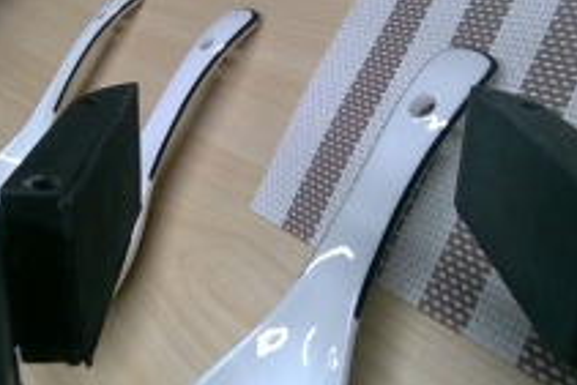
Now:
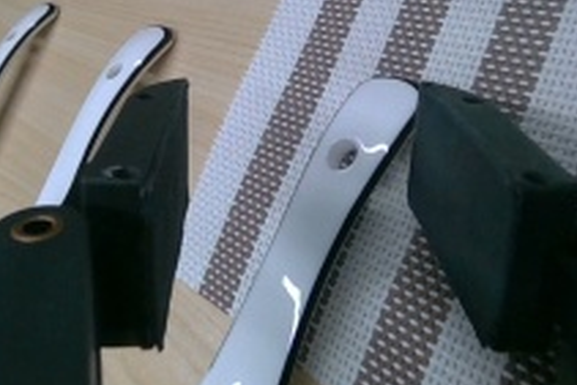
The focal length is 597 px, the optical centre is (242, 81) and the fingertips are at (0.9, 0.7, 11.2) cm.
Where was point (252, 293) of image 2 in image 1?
[334, 226]
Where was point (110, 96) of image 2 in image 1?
[200, 70]
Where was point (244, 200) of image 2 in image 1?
[327, 149]
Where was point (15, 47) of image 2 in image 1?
[103, 27]
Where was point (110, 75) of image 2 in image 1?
[202, 47]
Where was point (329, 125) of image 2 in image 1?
[407, 88]
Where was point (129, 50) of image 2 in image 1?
[218, 29]
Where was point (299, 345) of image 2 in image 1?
[376, 267]
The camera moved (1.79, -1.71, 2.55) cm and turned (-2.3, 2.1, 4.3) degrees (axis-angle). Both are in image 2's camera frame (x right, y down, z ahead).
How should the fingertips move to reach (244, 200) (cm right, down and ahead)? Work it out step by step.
Same point in image 1: (327, 149)
Lens distortion: small
Without the rotation = (327, 149) rotated by (2.3, -2.1, -4.3) degrees = (308, 119)
Disparity in y = 119 - 200 = -81 px
Pixels from centre = 119 - 81 = 38 px
Depth = (focal length * move down - pixels from centre * move ahead) / disparity = (597 * (-1.71) - 38 * 2.55) / (-81) = (-1020.87 - 96.9) / (-81) = -1117.77 / (-81) = 13.8 cm
Right of the camera = (x - centre x) * depth / focal length = (244 - 242) * 13.8 / 597 = 0.0 cm
Down from the camera = (y - centre y) * depth / focal length = (200 - 81) * 13.8 / 597 = 2.8 cm
From the fingertips = (right, down, depth) - fingertips = (0.0, 2.8, 13.8) - (0.9, 0.7, 11.2) = (-0.9, 2.1, 2.6) cm
If I closed now, would that point be between the fingertips? no
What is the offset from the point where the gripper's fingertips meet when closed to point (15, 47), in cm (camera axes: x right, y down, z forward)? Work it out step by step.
Same point in image 1: (103, 27)
Lens distortion: small
Without the rotation = (103, 27) rotated by (2.3, -2.1, -4.3) degrees = (74, 14)
Disparity in x = 74 - 15 = 59 px
Pixels from centre = 74 - 242 = -168 px
Depth = (focal length * move right - pixels from centre * move ahead) / disparity = (597 * 1.79 - (-168) * 2.55) / 59 = (1068.63 - (-428.4)) / 59 = 1497.03 / 59 = 25.4 cm
Right of the camera = (x - centre x) * depth / focal length = (15 - 242) * 25.4 / 597 = -9.7 cm
Down from the camera = (y - centre y) * depth / focal length = (47 - 81) * 25.4 / 597 = -1.4 cm
From the fingertips = (right, down, depth) - fingertips = (-9.7, -1.4, 25.4) - (0.9, 0.7, 11.2) = (-10.6, -2.1, 14.2) cm
If I closed now, would that point be between the fingertips? no
